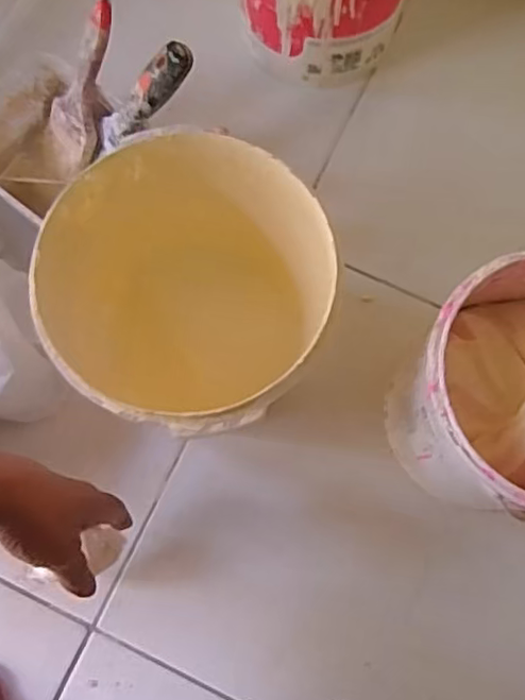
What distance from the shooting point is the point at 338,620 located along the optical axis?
0.556 meters

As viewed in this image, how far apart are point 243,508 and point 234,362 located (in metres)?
0.133

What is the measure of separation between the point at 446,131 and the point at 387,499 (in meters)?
0.425

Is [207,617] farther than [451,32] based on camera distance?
No

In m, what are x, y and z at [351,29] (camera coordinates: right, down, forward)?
(0.087, -0.313, 0.603)

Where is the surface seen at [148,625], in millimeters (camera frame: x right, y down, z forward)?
(-99, 239, 561)

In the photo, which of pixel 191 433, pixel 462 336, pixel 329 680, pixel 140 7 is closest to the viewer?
pixel 191 433

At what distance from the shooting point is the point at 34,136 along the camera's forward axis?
0.656m

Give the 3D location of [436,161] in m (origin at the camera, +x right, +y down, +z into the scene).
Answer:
(0.202, -0.219, 0.721)

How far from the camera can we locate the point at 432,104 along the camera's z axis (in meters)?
0.713

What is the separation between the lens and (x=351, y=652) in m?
0.551

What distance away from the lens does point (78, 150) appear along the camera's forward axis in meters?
0.605

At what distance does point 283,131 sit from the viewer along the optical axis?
2.187 ft

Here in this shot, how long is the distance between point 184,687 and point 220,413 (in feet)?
0.932

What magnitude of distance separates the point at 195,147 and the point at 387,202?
328 millimetres

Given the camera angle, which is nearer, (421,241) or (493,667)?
(493,667)

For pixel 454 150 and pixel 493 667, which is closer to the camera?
pixel 493 667

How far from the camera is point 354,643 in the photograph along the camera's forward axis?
21.75 inches

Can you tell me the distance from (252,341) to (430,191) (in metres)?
0.300

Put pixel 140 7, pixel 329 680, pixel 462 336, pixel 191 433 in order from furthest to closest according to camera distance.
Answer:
pixel 140 7
pixel 329 680
pixel 462 336
pixel 191 433

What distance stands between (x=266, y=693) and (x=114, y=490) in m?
0.219

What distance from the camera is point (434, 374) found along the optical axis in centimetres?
42.6

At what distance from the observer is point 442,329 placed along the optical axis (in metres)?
0.434
